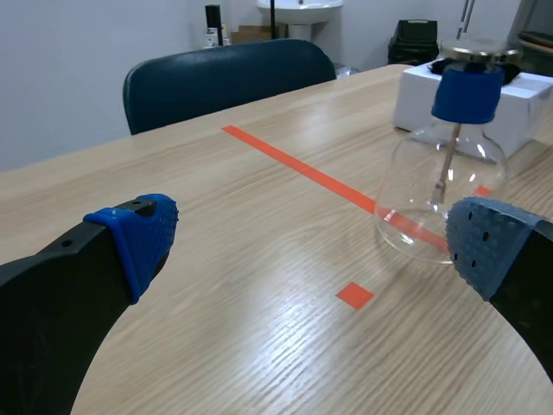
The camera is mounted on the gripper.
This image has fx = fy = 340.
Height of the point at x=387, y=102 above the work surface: 0.000 m.
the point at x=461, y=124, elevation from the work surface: 0.109 m.
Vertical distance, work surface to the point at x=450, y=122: 0.109 m.
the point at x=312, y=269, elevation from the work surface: 0.000 m.
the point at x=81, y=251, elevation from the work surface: 0.144 m.
